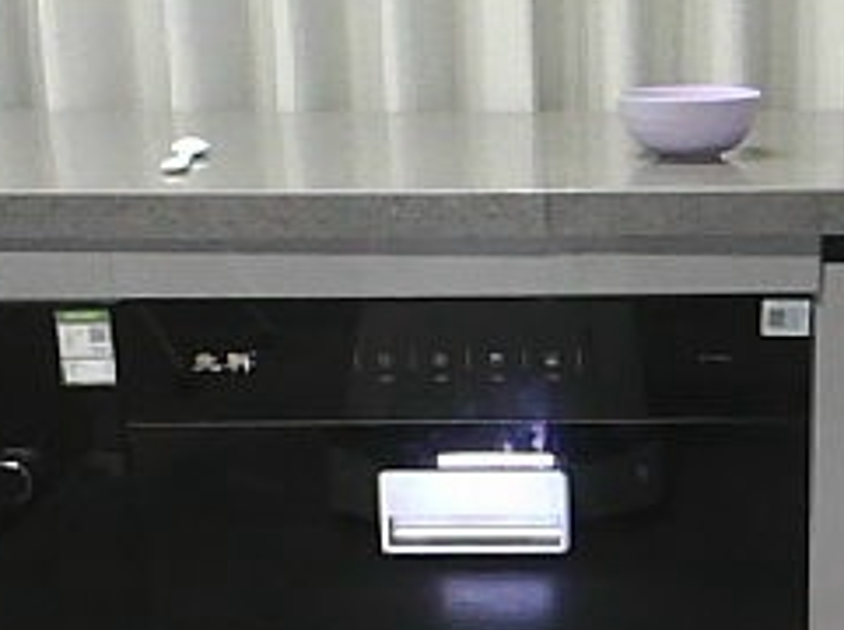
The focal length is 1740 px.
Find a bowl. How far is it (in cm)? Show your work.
Position in the image: (688, 120)
Endpoints: (625, 122), (751, 122)
Size in the image = 751 − 625 = 126 px
True size ≈ 11.1 cm
Distance = focal length × true size ÷ size in the image = 1740 × 11.1 ÷ 126 = 153.3 cm
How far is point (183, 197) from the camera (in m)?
1.402
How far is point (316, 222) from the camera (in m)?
1.408
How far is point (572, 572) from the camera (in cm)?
151.3
